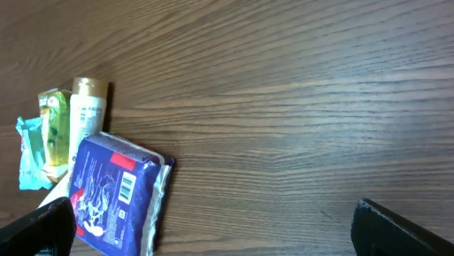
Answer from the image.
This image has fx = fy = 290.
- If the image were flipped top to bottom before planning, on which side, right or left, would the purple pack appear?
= left
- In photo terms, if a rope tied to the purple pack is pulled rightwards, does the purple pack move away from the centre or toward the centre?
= toward the centre
